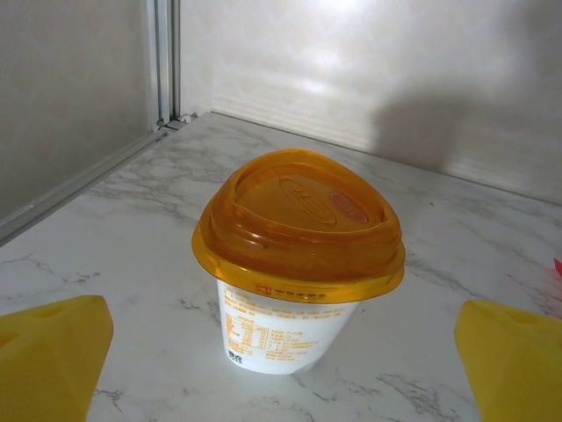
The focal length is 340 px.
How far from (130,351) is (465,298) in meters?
0.257

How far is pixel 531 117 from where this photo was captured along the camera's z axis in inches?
16.22

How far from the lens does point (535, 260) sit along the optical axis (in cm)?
34.1

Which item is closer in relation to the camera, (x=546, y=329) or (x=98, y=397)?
(x=546, y=329)

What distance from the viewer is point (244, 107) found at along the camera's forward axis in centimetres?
51.2

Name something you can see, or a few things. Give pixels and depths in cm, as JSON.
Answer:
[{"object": "orange lid", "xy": [299, 237], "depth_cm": 13.9}]

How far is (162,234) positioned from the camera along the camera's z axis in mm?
290

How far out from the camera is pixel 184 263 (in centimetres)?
26.7

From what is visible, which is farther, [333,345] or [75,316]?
[333,345]

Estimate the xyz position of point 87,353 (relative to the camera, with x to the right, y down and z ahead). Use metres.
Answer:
(-0.048, 0.036, 0.085)

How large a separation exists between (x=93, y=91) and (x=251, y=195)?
1.120 feet

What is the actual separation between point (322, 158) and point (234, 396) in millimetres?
141

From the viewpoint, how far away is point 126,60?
1.437ft

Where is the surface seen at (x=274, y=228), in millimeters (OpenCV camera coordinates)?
(-2, 7, 138)

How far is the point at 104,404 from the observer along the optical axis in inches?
7.03

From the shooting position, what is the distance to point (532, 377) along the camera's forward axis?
0.221 feet

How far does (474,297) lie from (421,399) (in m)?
0.117

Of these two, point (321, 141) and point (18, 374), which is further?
point (321, 141)
